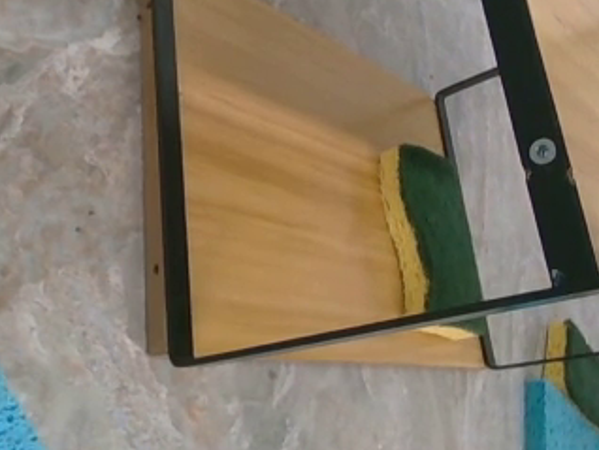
Q: Check which of the surface at [338, 2] and the surface at [462, 17] is farther from the camera. Reply in plain English.
A: The surface at [462, 17] is the more distant one.
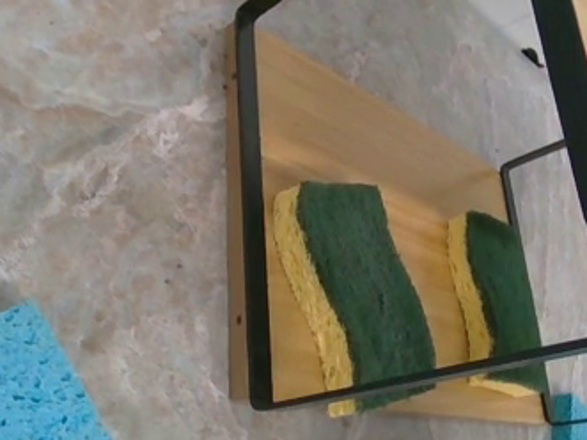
Q: Check which of the surface at [311, 48] and the surface at [164, 267] is farther from the camera. Reply in plain English.
A: The surface at [311, 48] is the more distant one.
